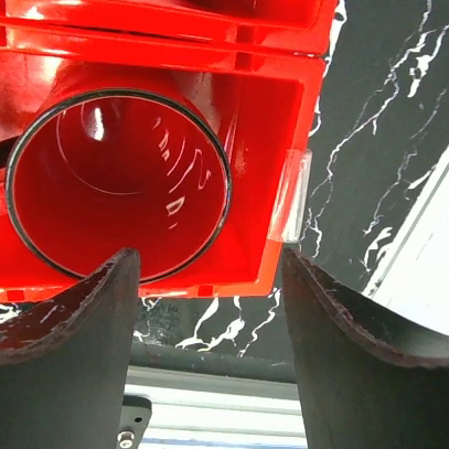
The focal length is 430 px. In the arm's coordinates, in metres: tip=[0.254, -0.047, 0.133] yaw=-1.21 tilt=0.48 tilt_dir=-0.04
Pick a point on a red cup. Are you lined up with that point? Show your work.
Red cup: pixel (119, 186)
Going straight down, the gripper lands at: (177, 161)
Offset right in the image ≈ -0.034 m
Offset up in the image ≈ -0.016 m
Image right, in the arm's axes = (cos(yaw), sin(yaw)) = (cos(-1.21), sin(-1.21)) = (0.353, -0.936)
Image up, in the arm's axes = (-sin(yaw), cos(yaw)) = (0.936, 0.353)
Move = offset right × image right + offset up × image up = -0.034 × (0.353, -0.936) + (-0.016) × (0.936, 0.353) = (-0.027, 0.026) m
New position = tip + move = (0.254, -0.047) + (-0.027, 0.026) = (0.227, -0.021) m
Distance to move = √((-0.027)² + 0.026²) = 0.037 m
Lined up (within 0.02 m)? 0.037 ≥ 0.02, so no
